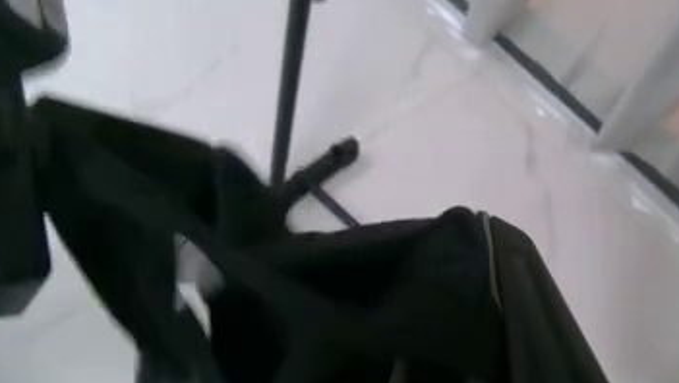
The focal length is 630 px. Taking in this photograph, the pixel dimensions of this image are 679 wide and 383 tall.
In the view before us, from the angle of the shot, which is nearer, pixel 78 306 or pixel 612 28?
pixel 78 306

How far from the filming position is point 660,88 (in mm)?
1179

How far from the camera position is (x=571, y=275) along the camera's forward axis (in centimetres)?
113.0

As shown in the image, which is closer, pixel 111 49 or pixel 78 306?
pixel 78 306

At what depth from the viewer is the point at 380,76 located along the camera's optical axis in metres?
1.341

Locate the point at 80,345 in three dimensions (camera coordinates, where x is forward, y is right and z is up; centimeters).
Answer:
(93.0, -36.6, -22.1)

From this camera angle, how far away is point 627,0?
1.198m

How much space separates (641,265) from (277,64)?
82.4cm

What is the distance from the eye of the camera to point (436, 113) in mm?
1306

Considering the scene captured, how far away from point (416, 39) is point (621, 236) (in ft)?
2.024

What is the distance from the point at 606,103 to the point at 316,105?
0.614 metres

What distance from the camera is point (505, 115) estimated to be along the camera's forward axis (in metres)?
1.336

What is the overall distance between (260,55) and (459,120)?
0.421 meters

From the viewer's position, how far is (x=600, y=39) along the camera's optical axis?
1.276m

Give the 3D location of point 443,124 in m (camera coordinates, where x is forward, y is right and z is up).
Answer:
(1.293, 0.215, 0.136)

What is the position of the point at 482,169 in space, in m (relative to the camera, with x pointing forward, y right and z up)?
(1.241, 0.286, 0.045)

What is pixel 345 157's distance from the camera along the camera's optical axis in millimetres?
1165

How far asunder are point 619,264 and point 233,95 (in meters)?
0.810

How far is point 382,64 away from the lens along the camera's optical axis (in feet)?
4.460

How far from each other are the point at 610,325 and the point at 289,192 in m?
0.624
